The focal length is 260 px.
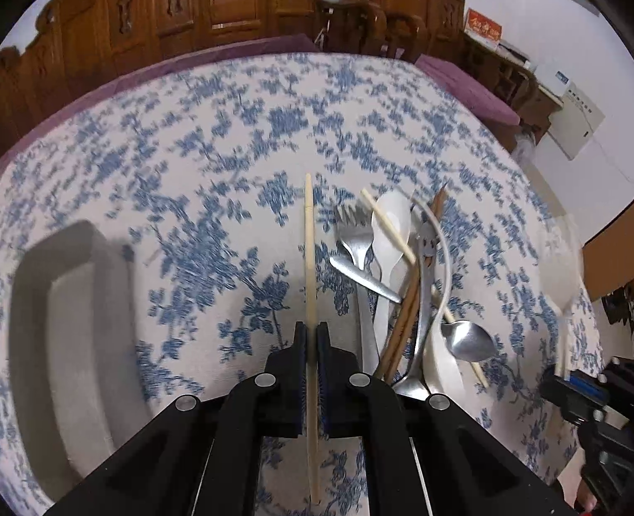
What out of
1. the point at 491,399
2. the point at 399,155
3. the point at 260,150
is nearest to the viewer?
the point at 491,399

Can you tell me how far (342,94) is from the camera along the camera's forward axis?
32.4cm

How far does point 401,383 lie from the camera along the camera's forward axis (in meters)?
0.155

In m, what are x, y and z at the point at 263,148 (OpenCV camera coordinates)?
(-0.056, -0.115, 0.248)

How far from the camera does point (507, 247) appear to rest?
0.743 ft

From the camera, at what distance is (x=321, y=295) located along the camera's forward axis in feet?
0.597

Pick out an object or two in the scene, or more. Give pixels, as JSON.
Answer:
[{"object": "pale chopstick", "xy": [309, 249]}]

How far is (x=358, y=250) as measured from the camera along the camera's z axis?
0.603ft

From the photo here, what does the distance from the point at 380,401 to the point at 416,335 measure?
0.109 m

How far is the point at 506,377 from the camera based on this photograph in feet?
0.530

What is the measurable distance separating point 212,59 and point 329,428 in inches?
39.27

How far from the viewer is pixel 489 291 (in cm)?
19.9

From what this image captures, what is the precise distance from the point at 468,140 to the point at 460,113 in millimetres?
102

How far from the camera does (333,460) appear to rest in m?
0.129

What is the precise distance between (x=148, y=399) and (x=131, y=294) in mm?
82

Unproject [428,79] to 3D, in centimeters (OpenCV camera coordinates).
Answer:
(25.3, -40.3, 43.2)

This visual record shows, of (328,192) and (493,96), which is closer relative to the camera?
(328,192)

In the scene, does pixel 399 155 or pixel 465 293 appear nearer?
pixel 465 293
